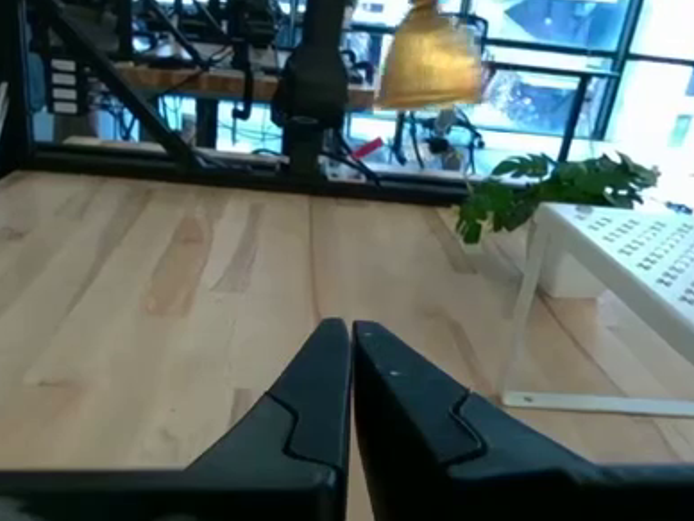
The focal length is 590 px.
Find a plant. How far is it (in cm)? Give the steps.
Pixel: (598, 181)
Edges: (460, 207), (641, 166)
Size in pixels = √((641 - 460)² + (207 - 166)²) = 186 px
True size ≈ 16.2 cm
Depth = focal length · true size / size in pixels = 590 · 16.2 / 186 = 51.4 cm
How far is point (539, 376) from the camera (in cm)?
42.7
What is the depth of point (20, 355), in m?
0.388
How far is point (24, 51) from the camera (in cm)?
70.1
